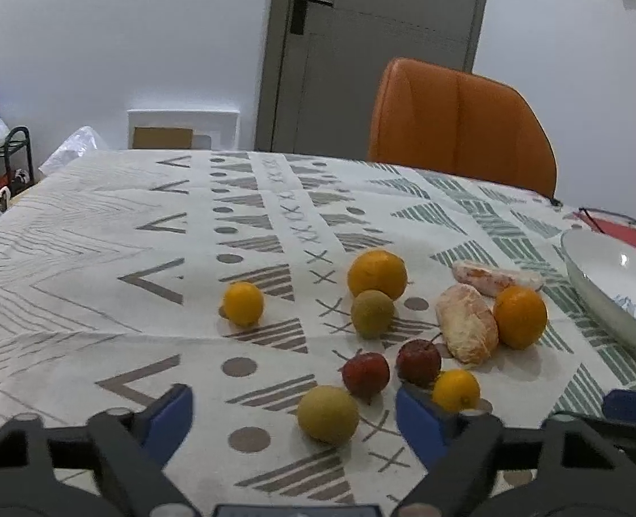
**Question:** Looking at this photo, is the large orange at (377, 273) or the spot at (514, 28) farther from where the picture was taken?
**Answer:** spot at (514, 28)

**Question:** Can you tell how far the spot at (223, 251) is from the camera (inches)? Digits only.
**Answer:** 11.8

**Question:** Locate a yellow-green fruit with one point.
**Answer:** (327, 414)

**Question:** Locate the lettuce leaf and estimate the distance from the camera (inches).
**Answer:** No lettuce leaf in view.

